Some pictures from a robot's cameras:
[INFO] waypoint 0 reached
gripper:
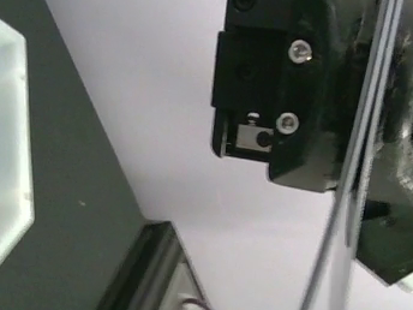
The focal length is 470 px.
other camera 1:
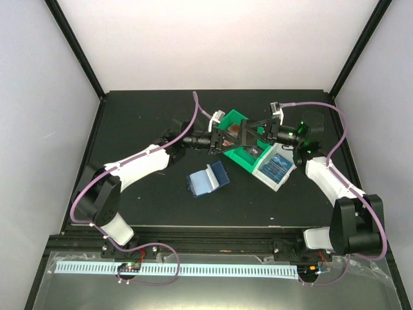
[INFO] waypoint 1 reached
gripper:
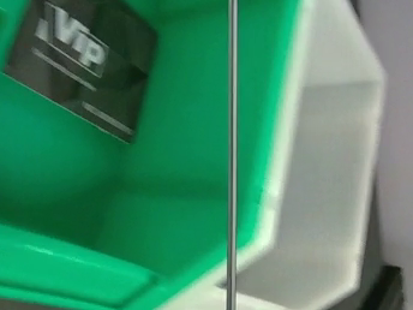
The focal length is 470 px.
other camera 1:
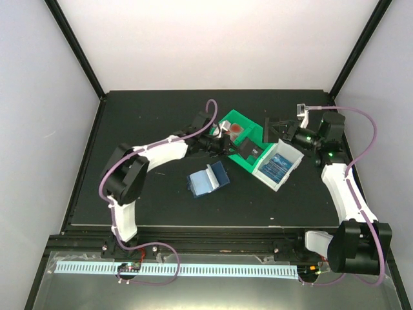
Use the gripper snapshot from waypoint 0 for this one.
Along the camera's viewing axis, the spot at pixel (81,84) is 22.7 inches out.
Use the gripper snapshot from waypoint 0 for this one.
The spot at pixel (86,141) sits 21.8 inches from the camera.
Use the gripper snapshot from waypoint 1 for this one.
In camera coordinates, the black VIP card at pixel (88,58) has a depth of 7.9 inches.
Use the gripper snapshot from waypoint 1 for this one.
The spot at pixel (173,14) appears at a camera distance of 9.3 inches.
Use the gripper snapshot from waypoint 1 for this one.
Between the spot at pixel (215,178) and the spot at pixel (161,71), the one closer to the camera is the spot at pixel (215,178).
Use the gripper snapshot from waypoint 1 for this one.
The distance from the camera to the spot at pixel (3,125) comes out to 6.9 inches.
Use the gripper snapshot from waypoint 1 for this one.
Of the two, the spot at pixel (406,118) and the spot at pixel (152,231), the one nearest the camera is the spot at pixel (152,231).
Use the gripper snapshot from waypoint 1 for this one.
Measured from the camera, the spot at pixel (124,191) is 8.3 inches away.
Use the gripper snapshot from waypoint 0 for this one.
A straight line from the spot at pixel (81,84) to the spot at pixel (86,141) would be 2.8 inches long.
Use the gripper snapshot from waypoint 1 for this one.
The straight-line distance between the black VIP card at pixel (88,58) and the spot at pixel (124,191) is 2.3 inches.
